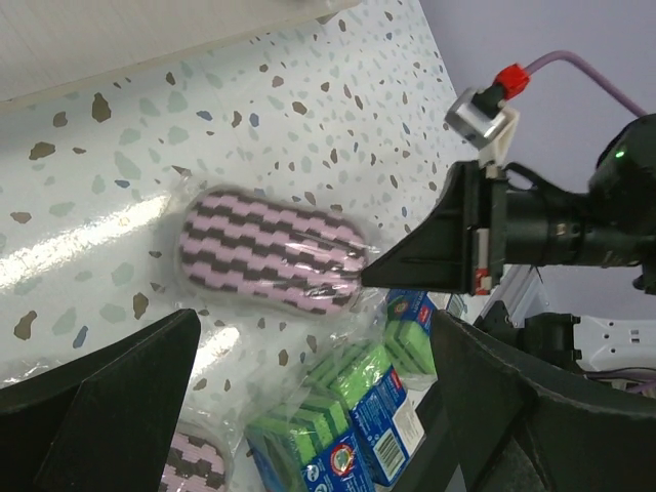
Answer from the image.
> Can the camera see the held sponge right now?
Yes.
> Where in the image do you see any green packs, and how far from the camera (in cm)?
(344, 422), 34.4 cm
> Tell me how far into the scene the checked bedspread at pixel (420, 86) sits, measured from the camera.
No checked bedspread visible.
